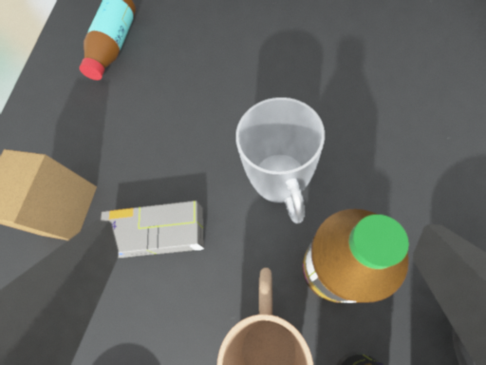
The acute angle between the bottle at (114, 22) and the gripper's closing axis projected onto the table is 80°.
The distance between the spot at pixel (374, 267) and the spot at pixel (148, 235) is 9.4 inches.
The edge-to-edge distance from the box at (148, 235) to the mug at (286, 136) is 2.5 inches.
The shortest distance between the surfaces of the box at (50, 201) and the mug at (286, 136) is 7.8 inches.
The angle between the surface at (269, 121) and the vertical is 2°.
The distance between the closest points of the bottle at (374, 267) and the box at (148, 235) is 4.4 inches.
